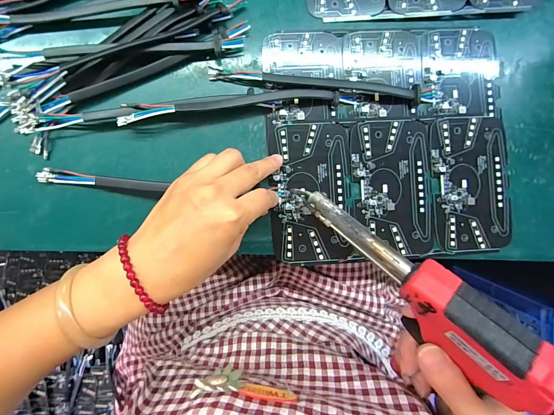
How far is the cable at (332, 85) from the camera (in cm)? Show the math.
Edge pixels: (211, 79), (422, 98)
True size ≈ 20.3 cm
Size in the image = √((422 − 211)² + (98 − 79)²) = 212 px
Focal length ≈ 300 px
Depth = focal length × true size ÷ size in the image = 300 × 20.3 ÷ 212 = 28.7 cm
